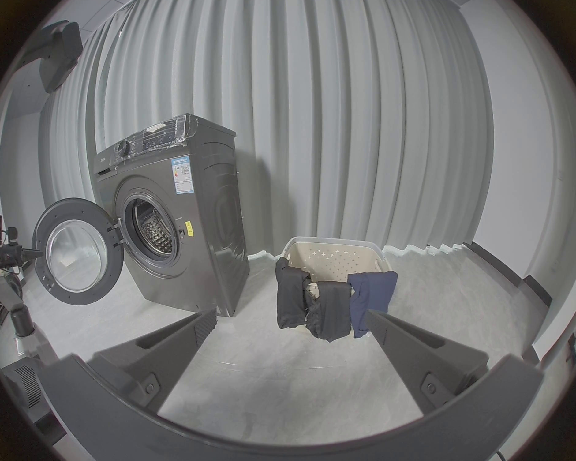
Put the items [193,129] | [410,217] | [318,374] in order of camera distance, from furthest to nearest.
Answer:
[410,217]
[318,374]
[193,129]

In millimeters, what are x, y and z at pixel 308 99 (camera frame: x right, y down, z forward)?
(118, -749, 745)

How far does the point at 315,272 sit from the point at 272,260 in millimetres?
467

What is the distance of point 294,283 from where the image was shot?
463mm

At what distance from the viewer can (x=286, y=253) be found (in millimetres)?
632

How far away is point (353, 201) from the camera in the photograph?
3.410ft

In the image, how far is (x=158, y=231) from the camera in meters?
0.74

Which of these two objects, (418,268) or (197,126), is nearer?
(197,126)

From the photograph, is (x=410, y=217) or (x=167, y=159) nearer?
(x=167, y=159)

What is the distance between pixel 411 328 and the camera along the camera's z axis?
62mm

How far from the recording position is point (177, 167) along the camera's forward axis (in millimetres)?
403

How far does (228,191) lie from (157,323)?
2.572ft

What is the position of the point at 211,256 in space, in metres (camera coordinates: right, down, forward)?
(-0.278, 0.095, 0.542)

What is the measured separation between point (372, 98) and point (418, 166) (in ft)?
1.86

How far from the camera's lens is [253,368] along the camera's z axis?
1.578ft

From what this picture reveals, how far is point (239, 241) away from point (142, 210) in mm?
565

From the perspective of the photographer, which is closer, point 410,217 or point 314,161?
point 314,161

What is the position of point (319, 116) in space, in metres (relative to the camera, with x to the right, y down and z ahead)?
(0.186, -0.679, 0.810)

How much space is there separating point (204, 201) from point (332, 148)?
0.79 meters

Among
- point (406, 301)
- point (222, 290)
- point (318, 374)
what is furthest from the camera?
point (406, 301)

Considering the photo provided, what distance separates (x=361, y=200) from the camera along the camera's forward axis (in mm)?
1005

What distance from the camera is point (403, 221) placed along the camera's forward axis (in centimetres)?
108.6

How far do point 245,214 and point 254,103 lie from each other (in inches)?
28.51
